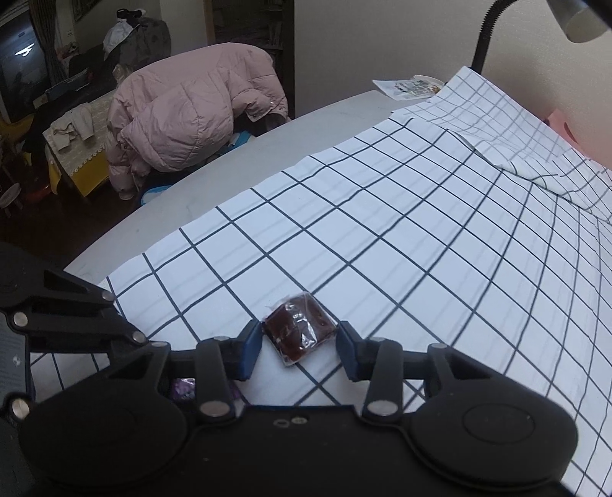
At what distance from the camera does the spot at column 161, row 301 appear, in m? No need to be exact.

0.19 m

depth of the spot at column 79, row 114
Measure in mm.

969 mm

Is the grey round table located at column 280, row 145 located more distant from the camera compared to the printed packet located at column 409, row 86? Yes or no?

no

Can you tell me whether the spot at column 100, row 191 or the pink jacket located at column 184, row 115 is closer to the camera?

the pink jacket located at column 184, row 115

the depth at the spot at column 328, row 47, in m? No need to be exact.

0.74 m

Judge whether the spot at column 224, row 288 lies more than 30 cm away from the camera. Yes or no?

no

